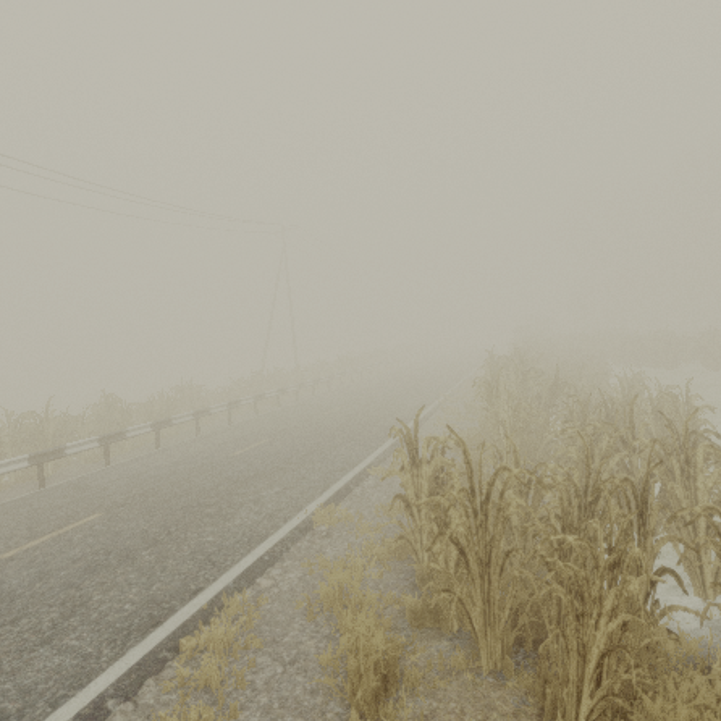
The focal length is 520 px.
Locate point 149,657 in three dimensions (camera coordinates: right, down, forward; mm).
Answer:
(-1926, 2682, 5197)

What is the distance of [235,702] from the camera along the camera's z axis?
443 cm

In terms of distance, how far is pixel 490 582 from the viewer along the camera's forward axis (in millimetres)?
4611

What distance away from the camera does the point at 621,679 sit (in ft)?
12.4

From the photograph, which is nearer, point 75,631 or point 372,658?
point 372,658

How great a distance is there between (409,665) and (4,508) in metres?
9.60

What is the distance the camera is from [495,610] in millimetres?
4609

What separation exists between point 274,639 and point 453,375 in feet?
82.7

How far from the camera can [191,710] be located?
4356 mm

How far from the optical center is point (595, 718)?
13.0 feet

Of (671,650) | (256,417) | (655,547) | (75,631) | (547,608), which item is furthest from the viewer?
(256,417)

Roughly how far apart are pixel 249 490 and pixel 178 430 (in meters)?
11.1

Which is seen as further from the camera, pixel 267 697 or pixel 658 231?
pixel 658 231

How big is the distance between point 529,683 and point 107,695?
345 centimetres

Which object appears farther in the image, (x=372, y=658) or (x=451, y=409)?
(x=451, y=409)

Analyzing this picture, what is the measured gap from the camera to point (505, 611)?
4575 millimetres

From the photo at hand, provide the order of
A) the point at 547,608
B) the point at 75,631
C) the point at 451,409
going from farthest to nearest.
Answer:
1. the point at 451,409
2. the point at 75,631
3. the point at 547,608

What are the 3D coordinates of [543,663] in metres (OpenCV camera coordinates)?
(1.44, 2.32, 4.30)

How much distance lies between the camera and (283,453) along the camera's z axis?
42.4 feet

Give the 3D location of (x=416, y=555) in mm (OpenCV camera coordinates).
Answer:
(655, 2187, 6227)
